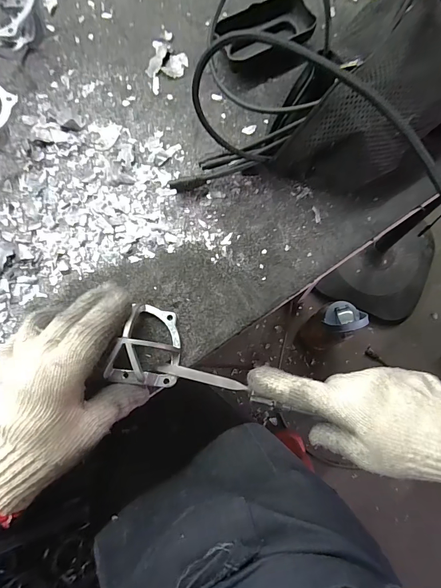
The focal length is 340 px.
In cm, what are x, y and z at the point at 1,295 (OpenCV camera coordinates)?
(-21.0, 0.7, 36.1)

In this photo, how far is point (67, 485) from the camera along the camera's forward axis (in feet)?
2.85

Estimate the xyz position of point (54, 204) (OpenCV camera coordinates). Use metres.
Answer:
(-0.165, -0.084, 0.386)

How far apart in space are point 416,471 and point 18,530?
92.8cm

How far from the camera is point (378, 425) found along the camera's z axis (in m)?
0.24

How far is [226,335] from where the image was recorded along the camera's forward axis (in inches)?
13.45

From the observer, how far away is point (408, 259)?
3.700 ft

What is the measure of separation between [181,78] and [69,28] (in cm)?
13.5

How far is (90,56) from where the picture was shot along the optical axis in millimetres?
438

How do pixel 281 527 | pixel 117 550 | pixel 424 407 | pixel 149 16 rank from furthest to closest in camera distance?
pixel 149 16 → pixel 117 550 → pixel 281 527 → pixel 424 407

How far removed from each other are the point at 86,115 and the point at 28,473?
0.36 metres

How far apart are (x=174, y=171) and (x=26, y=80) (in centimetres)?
18.9

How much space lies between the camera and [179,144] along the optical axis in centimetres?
40.2

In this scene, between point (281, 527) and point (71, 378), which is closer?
point (71, 378)

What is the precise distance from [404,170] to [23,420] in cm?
42.1

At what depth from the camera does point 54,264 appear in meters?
0.37

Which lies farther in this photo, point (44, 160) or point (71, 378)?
point (44, 160)

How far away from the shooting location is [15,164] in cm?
40.2

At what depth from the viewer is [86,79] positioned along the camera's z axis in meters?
0.43

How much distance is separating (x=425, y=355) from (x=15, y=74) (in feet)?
4.17

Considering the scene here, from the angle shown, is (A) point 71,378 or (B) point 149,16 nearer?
(A) point 71,378

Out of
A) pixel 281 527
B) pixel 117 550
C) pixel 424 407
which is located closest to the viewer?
pixel 424 407

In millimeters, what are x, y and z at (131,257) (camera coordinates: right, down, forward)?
(-87, -32, 368)
